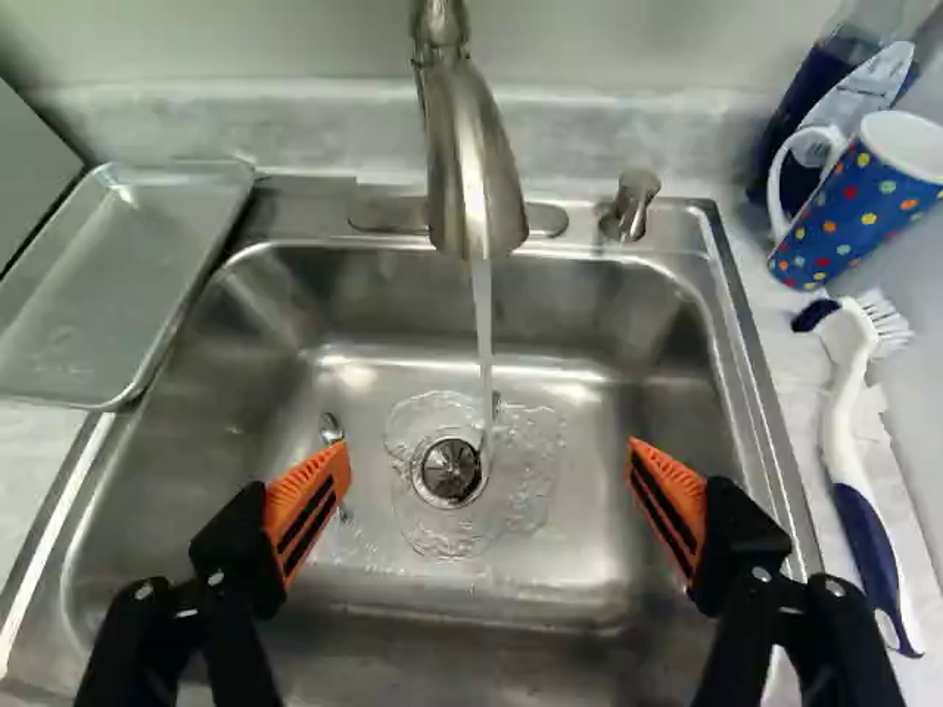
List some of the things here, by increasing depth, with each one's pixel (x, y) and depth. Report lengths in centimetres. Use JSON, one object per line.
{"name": "metal faucet", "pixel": [475, 199], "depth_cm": 16.5}
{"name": "blue dish soap bottle", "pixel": [859, 28], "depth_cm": 27.4}
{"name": "dish brush", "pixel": [858, 332], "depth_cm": 29.6}
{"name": "metal faucet", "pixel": [624, 218], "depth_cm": 38.8}
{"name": "stainless steel sink", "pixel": [550, 588], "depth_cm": 44.0}

